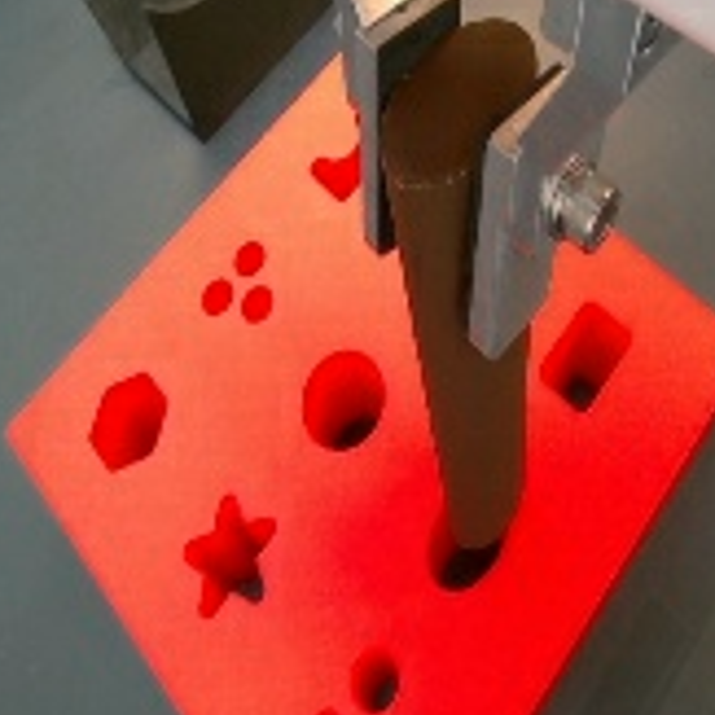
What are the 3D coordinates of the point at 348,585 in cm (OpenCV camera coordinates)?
(-0.3, 6.5, 25.9)

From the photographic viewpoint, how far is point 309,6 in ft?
1.453

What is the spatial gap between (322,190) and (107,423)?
12.7 cm

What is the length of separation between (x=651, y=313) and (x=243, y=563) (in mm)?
190

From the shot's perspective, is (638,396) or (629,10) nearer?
(629,10)

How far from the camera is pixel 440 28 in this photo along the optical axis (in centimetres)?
13.6

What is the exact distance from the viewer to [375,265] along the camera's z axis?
311mm

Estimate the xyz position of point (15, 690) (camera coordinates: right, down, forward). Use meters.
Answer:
(-0.157, 0.115, 0.321)

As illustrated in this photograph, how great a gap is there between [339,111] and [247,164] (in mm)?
50

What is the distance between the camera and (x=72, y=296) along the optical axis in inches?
15.80

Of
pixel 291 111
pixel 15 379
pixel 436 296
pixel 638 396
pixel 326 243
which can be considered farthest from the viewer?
pixel 15 379

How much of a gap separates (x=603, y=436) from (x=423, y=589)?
83 millimetres

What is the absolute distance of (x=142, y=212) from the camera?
1.363ft

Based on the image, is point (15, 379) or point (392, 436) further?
point (15, 379)

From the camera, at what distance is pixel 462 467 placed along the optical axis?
202mm

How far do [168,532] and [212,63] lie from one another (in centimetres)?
22.0

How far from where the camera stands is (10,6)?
20.11 inches

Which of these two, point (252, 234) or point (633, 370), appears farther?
point (252, 234)

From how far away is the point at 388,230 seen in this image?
0.152 m

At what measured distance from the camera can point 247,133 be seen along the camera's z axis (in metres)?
0.424

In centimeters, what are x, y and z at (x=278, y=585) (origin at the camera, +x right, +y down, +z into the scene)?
(-3.0, 6.6, 26.4)

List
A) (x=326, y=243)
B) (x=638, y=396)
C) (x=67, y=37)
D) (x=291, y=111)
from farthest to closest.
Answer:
1. (x=67, y=37)
2. (x=291, y=111)
3. (x=326, y=243)
4. (x=638, y=396)

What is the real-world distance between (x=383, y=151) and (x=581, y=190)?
1.47 inches
